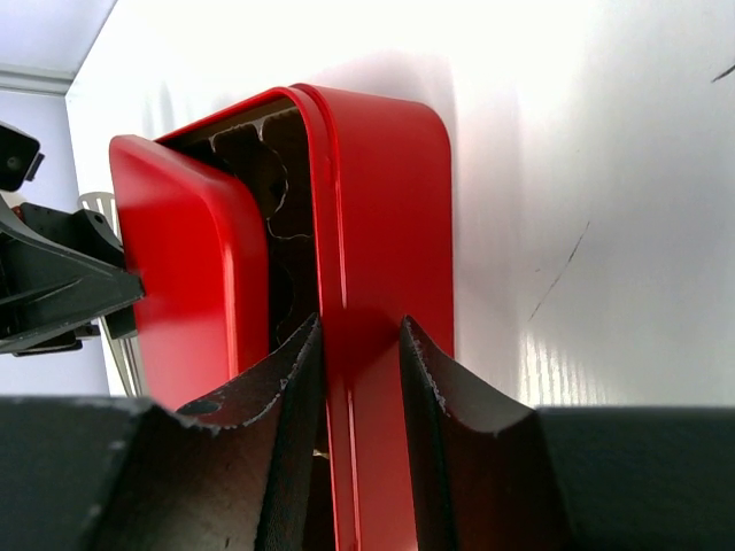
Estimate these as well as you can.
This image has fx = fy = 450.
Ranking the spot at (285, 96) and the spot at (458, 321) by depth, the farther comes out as the spot at (458, 321).
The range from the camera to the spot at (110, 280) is 241 millimeters.
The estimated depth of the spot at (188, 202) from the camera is 162 millimeters.
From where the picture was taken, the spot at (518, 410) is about 76 millimeters away.
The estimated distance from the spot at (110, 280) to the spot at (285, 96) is 161 millimeters.
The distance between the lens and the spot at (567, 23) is 127 millimeters.
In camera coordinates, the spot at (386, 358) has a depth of 147 millimeters.
